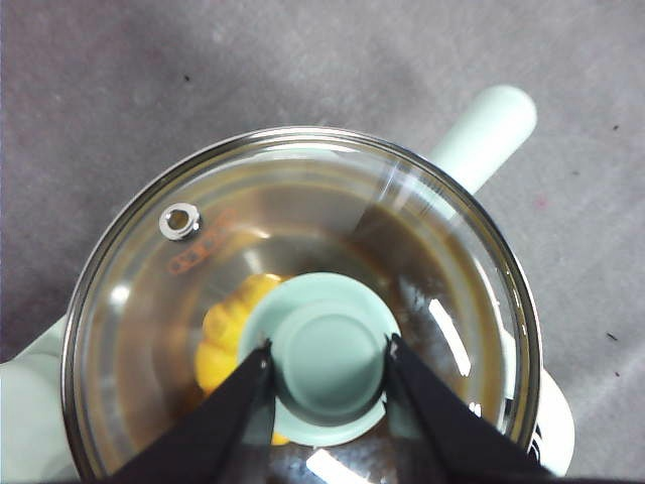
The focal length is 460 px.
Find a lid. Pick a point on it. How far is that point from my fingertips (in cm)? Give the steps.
Where the fingertips would meet: pixel (333, 352), depth ~ 12.3 cm
Lid: pixel (269, 207), depth ~ 15.9 cm
Ahead = object depth - fingertip depth = 15.9 - 12.3 = 3.6 cm
Right of the fingertips ~ -2.2 cm
Down from the fingertips ~ -4.2 cm
Total distance = sqrt(ahead**2 + right**2 + down**2) = sqrt(3.6**2 + (-2.2)**2 + (-4.2)**2) = 6.0 cm
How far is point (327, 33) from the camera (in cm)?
33.9
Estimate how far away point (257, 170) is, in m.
0.156
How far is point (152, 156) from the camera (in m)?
0.313
